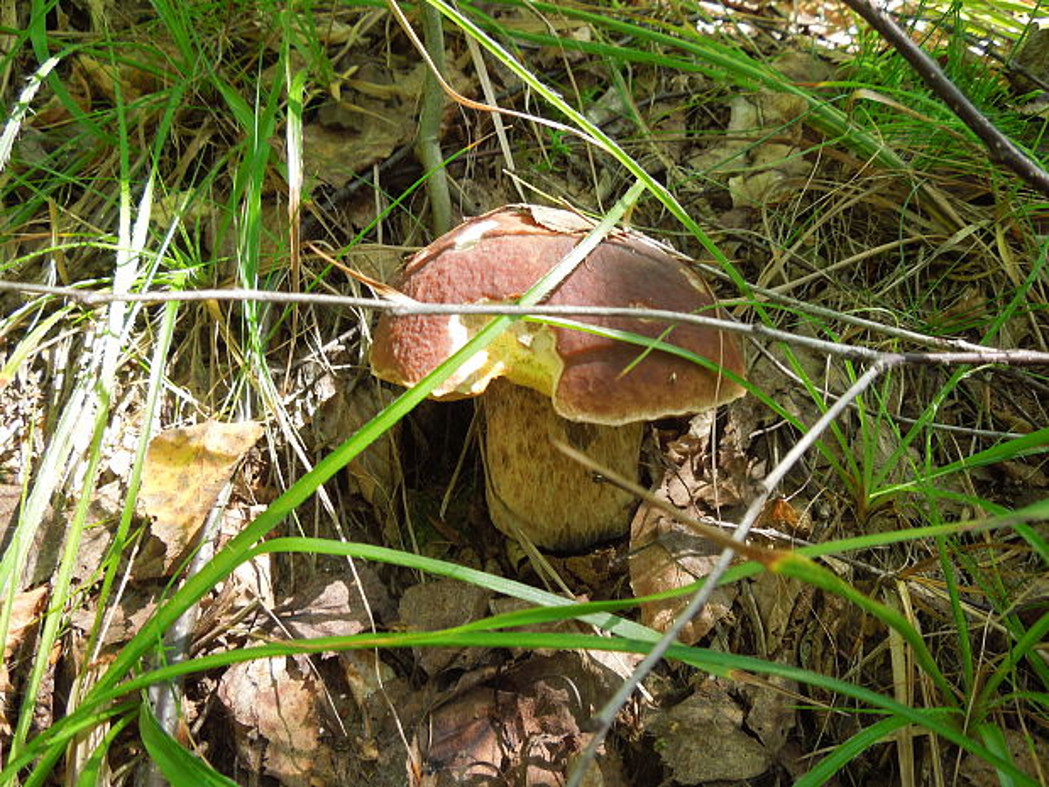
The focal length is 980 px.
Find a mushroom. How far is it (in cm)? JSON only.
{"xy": [557, 364], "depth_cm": 27.1}
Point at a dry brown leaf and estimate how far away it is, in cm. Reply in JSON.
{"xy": [681, 542], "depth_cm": 31.1}
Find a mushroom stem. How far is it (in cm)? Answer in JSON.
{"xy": [550, 474], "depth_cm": 31.4}
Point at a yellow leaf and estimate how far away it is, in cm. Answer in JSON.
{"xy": [186, 484], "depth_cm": 30.7}
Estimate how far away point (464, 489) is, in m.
0.356
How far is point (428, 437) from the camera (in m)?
0.360
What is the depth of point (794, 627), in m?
0.300
